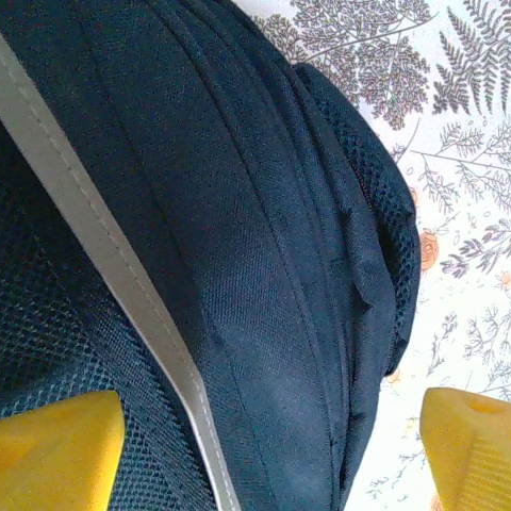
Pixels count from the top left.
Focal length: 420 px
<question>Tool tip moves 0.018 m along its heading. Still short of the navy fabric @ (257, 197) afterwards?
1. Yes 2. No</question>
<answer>1</answer>
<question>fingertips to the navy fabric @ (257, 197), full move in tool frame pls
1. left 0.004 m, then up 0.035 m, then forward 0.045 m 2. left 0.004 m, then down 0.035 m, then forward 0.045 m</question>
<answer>1</answer>
